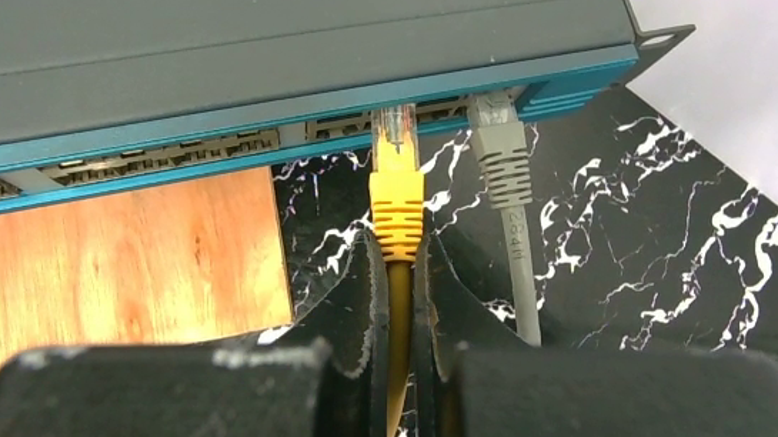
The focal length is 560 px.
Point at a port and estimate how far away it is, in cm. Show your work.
Location: (76, 173)
Edges: (50, 177), (276, 138)
Size in pixels = sqrt((276 - 50)**2 + (177 - 138)**2) = 229 px
Real size ~ 5.8 cm
Depth = focal length * real size / size in pixels = 560 * 5.8 / 229 = 14.2 cm
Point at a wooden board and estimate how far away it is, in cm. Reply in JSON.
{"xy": [177, 263], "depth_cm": 40.2}
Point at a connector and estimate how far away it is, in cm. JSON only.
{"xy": [497, 130], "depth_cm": 15.1}
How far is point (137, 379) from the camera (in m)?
0.03
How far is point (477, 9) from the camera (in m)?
0.14
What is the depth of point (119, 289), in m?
0.39
